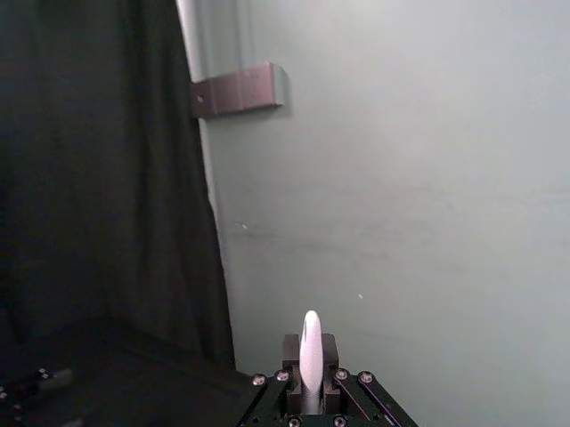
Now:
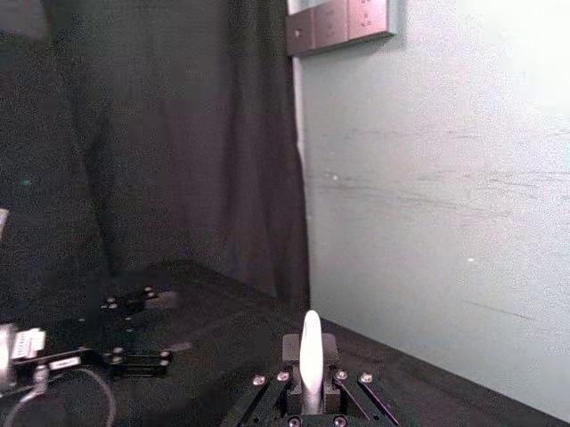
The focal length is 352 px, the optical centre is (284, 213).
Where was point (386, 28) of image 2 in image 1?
[273, 100]
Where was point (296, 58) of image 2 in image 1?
[201, 119]
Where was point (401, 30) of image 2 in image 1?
[287, 101]
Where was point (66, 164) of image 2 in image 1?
out of view
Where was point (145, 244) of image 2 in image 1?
[56, 306]
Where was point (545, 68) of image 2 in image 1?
[395, 140]
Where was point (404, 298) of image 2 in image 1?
hidden
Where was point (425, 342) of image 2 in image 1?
hidden
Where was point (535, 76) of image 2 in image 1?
[390, 145]
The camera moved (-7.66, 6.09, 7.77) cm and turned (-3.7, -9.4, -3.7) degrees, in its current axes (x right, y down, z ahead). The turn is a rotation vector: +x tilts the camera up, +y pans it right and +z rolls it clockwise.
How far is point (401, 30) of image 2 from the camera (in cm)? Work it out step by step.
Same point in image 1: (287, 101)
Lens distortion: small
Corrected for the turn = (287, 101) rotated by (3.7, 9.4, 3.7) degrees = (354, 76)
Shift in x = 354 - 401 = -47 px
Pixels from centre = 354 - 284 = 70 px
Depth = (focal length * move right - pixels from centre * move ahead) / shift = (352 * (-7.66) - 70 * 7.77) / (-47) = (-2696.32 - 543.9) / (-47) = -3240.22 / (-47) = 68.9 cm
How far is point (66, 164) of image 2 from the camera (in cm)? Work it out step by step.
Same point in image 1: out of view, so can't triangulate
Depth: about 68.1 cm
